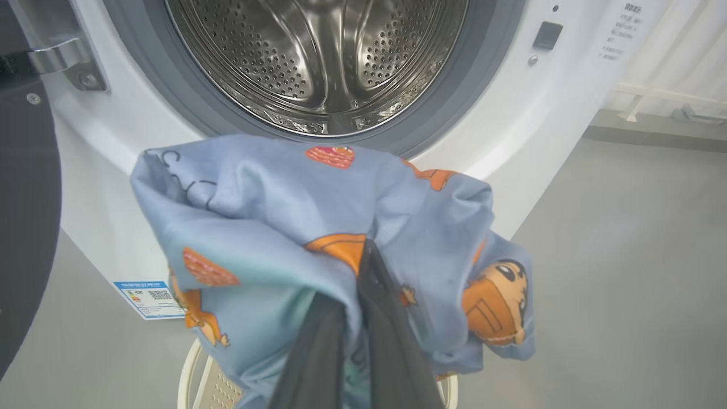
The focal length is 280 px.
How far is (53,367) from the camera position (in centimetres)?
38.9

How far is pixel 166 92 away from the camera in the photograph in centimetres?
23.3

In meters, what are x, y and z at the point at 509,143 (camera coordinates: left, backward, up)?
(-0.166, -0.315, 0.062)

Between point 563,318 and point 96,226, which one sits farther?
point 563,318

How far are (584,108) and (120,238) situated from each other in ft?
1.757

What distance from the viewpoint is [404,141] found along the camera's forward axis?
30.8 centimetres

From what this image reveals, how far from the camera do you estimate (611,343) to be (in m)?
0.520

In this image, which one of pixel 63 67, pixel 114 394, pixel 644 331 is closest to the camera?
pixel 63 67

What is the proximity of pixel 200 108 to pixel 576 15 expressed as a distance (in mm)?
344

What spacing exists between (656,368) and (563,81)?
59.6cm

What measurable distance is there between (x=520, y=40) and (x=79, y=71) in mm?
368

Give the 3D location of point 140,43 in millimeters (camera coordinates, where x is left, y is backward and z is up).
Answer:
(169, -208, 119)

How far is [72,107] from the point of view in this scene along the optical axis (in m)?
0.222

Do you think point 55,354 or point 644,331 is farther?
point 644,331

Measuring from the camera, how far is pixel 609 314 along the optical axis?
56.8 centimetres

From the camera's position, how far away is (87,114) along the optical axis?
0.231 m

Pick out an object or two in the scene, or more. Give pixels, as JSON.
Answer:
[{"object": "washing machine door", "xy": [25, 216]}, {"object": "drum", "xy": [318, 57]}, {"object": "clothes", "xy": [284, 205]}]

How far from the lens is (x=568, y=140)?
1.047 ft
